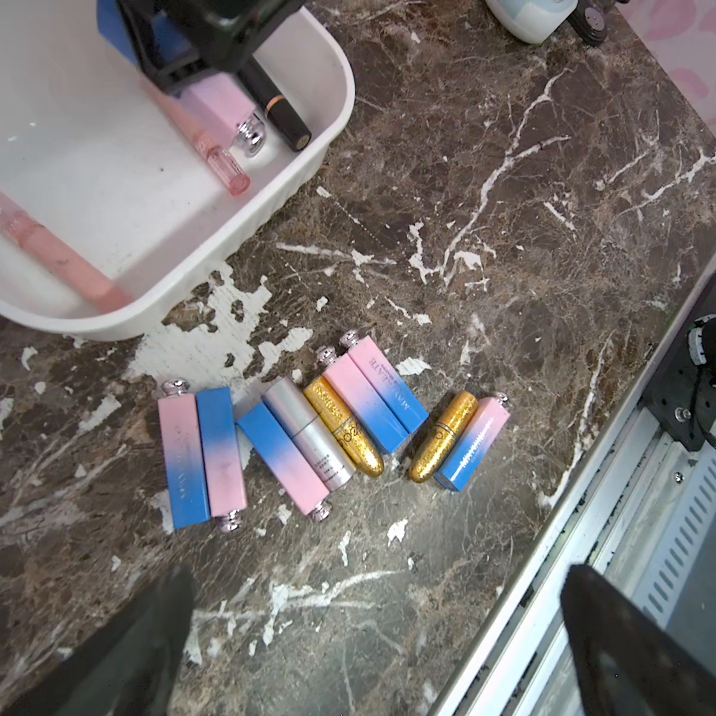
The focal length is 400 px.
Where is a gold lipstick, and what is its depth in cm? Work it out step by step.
Location: (453, 421)
Opposite edges: (414, 480), (471, 394)
Apparent span = sqrt((471 - 414)^2 + (480 - 394)^2) = 103 px
True span ≈ 7.3 cm
Distance = focal length * true span / apparent span = 400 * 7.3 / 103 = 28.3 cm
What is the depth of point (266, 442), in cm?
24.7
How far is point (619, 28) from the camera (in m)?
0.482
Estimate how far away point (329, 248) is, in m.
0.307
